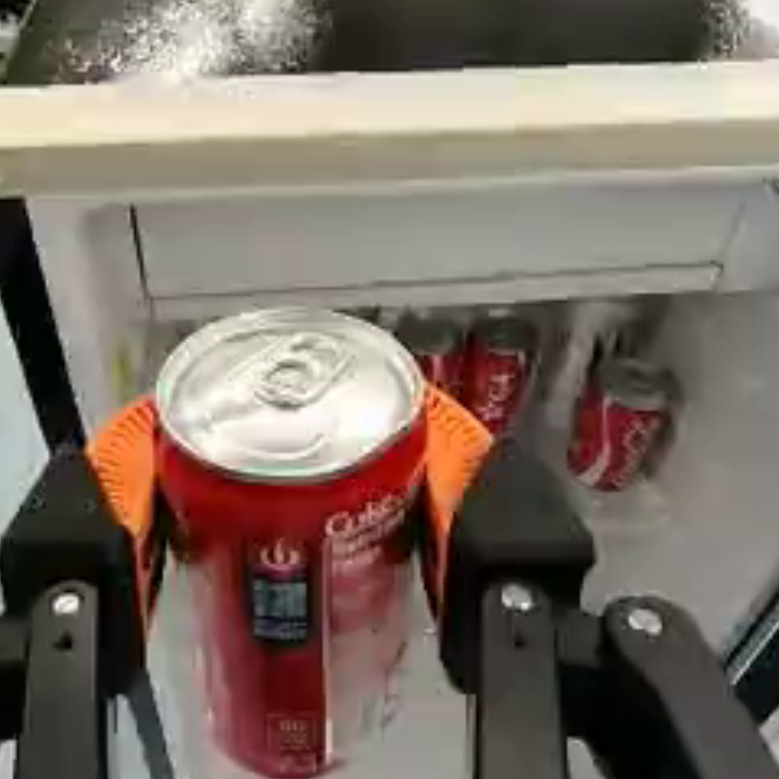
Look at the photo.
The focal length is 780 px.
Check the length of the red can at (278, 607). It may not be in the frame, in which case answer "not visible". 11.5 centimeters
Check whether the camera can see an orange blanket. No
